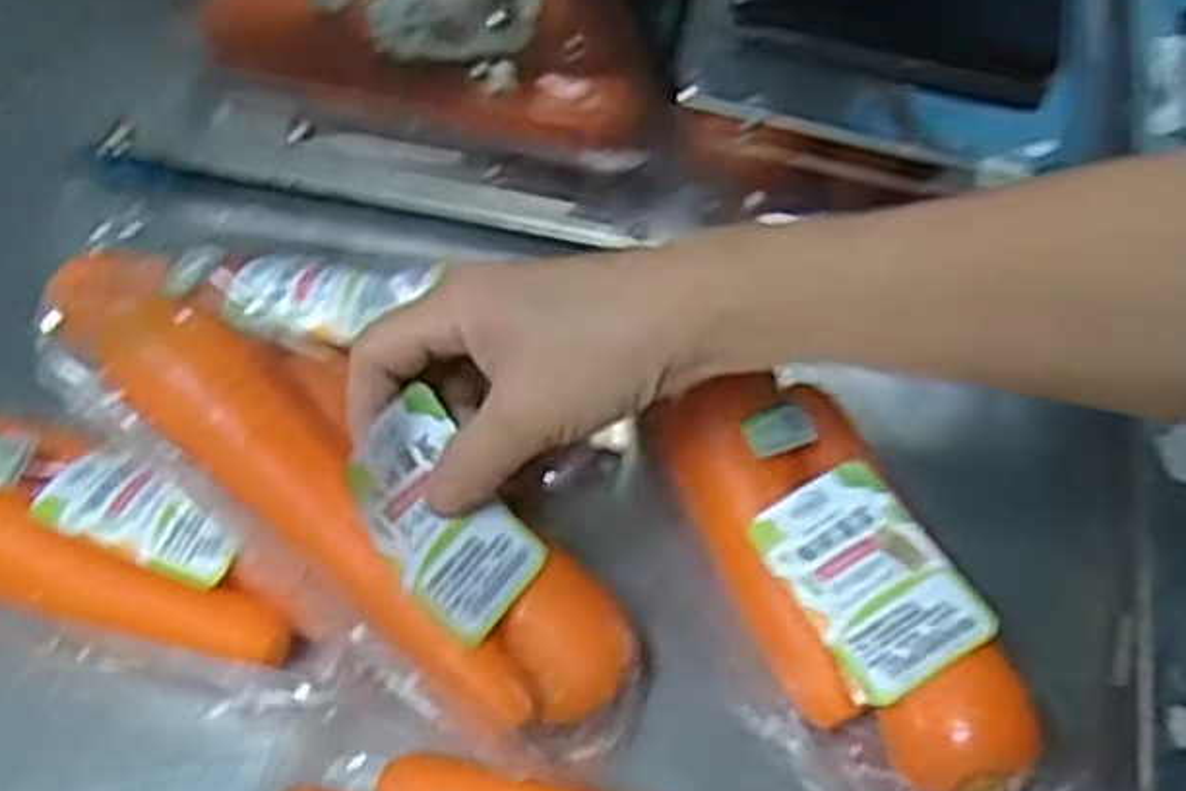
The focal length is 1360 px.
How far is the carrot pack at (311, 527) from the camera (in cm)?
45.8
